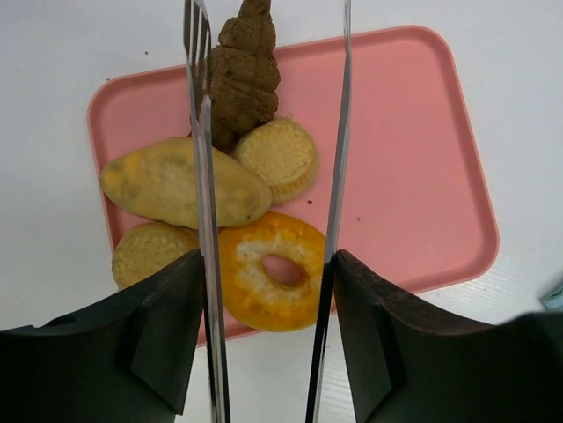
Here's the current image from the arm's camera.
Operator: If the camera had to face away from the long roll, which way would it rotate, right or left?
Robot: right
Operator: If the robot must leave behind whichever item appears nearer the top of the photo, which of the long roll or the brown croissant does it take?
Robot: the long roll
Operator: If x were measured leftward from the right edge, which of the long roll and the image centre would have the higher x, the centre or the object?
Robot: the object
